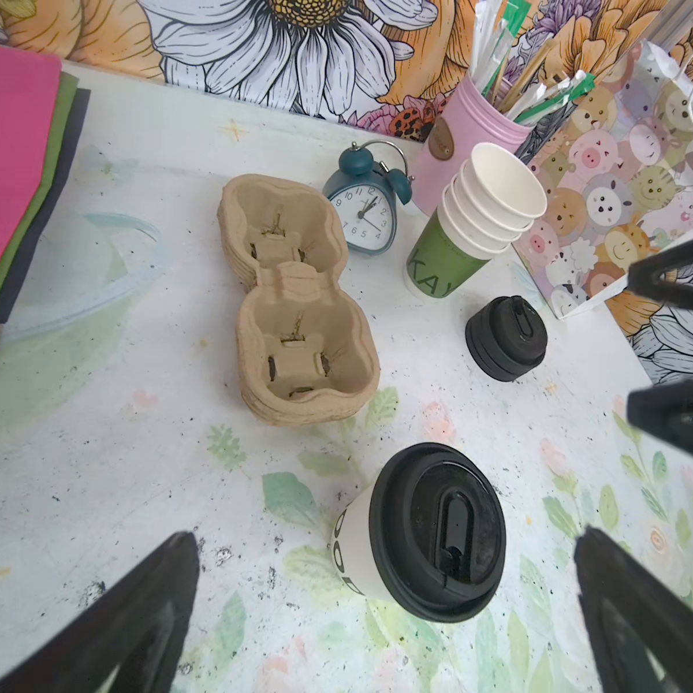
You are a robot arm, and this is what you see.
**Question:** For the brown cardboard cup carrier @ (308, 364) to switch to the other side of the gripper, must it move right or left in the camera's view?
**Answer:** right

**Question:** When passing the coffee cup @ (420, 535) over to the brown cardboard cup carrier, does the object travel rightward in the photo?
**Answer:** no

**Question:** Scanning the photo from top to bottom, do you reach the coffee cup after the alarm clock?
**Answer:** yes

